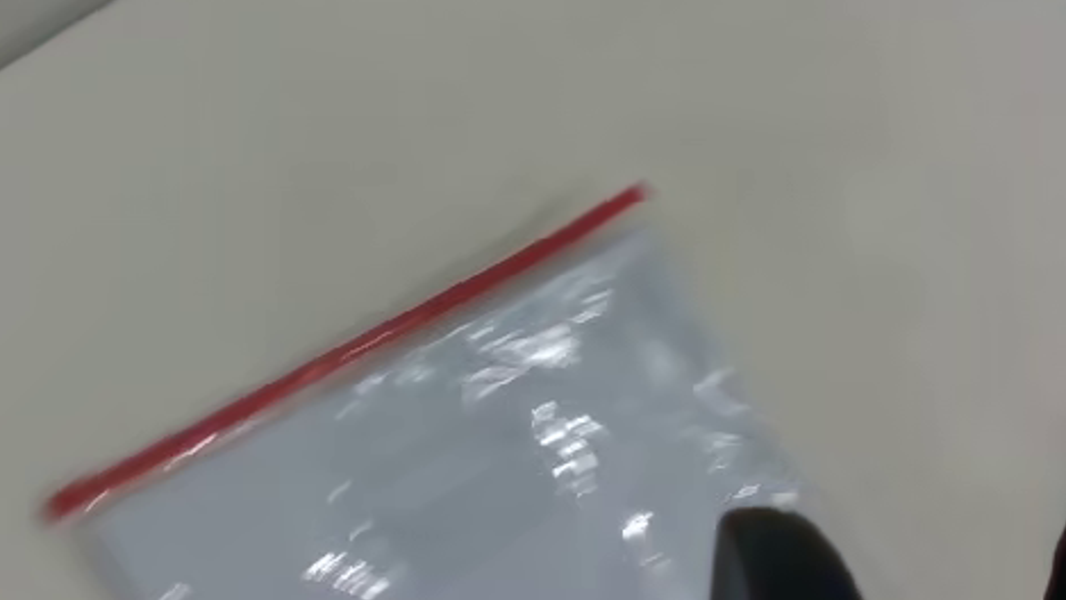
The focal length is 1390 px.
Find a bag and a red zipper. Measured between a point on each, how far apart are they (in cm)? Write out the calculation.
Bag: at (435, 571), depth ≈ 60.6 cm
Red zipper: at (346, 348), depth ≈ 63.1 cm
Gap in the image plane ≈ 10.4 cm
Depth gap = 63.1 - 60.6 = 2.5 cm
Distance = √(gap in the image plane² + depth gap²) = √(10.4² + 2.5²) = 10.7 cm
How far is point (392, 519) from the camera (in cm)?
61.0
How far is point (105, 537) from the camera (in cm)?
57.9
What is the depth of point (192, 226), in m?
0.64
